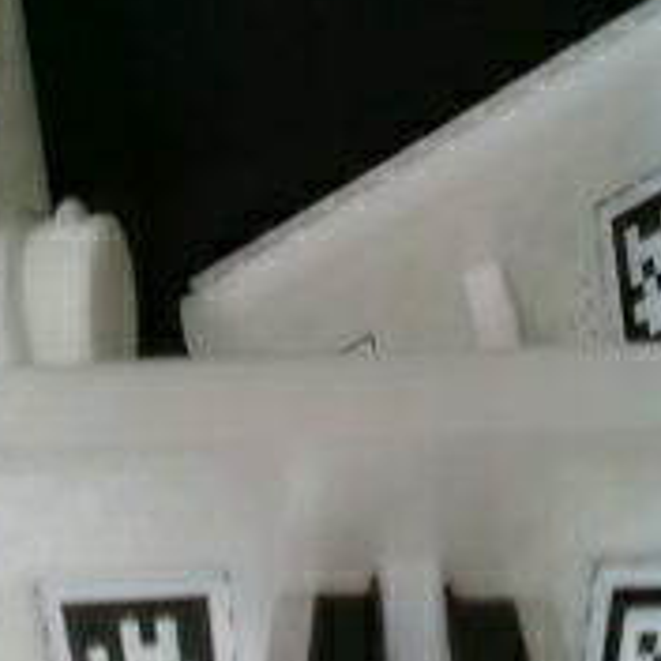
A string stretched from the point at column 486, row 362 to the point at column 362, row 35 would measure 6.7 cm.
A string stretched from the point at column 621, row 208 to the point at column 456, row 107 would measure 3.6 cm.
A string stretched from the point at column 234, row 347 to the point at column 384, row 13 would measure 5.1 cm.
